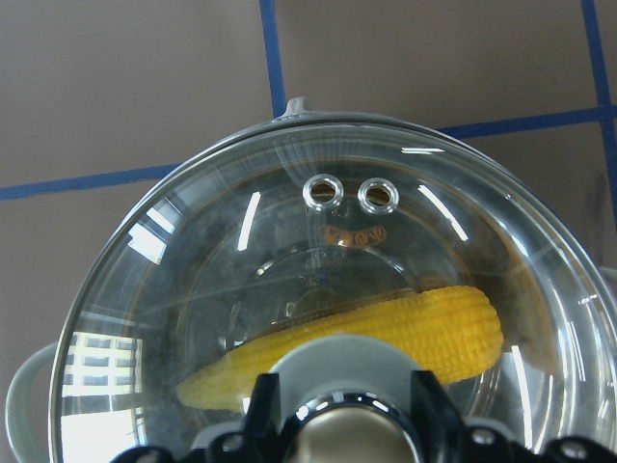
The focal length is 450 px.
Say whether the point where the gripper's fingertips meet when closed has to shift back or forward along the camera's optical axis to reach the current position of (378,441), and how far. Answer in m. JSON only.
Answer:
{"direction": "back", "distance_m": 0.027}

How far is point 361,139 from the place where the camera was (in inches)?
8.35

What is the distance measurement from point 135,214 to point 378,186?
12.5 cm

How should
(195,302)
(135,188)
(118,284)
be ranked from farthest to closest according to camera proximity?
(135,188), (195,302), (118,284)

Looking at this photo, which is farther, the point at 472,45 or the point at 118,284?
the point at 472,45

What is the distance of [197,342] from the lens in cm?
26.3

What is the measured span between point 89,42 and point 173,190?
0.20m

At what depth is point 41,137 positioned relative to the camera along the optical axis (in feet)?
1.08

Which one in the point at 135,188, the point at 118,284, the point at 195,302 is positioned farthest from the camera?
the point at 135,188

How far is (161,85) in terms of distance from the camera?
331 mm

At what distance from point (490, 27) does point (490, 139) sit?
0.275 ft

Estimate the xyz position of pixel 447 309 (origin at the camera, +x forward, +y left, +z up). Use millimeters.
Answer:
(233, -70, -42)

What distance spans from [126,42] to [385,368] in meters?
0.30

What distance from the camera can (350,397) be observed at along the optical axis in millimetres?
144

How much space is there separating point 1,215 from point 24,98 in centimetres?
8.9

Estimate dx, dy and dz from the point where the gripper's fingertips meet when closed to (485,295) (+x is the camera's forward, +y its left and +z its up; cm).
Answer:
(7.7, -8.0, 2.4)

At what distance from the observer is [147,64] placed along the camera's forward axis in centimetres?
33.2

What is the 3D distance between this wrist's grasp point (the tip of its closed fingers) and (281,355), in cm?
9.3

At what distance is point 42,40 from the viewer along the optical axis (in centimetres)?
33.3

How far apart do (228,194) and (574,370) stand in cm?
19.2

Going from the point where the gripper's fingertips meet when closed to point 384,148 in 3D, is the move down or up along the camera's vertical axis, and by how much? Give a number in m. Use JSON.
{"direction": "up", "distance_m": 0.099}

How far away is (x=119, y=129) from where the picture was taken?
330 mm

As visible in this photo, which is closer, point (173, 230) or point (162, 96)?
point (173, 230)

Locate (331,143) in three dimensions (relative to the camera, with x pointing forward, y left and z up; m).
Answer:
(0.216, -0.008, 0.041)

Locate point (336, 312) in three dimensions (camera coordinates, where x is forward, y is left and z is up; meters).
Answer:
(0.279, -0.014, -0.052)

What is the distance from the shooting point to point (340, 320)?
258 millimetres
